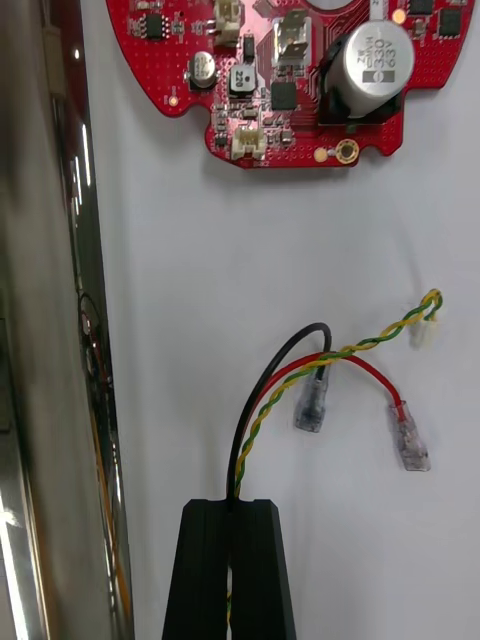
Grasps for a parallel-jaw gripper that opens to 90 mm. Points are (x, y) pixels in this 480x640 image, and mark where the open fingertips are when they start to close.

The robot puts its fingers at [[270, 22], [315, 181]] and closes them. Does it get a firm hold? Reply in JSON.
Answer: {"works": false, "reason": "slips"}

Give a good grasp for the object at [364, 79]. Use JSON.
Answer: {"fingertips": [[350, 166], [374, 1]]}

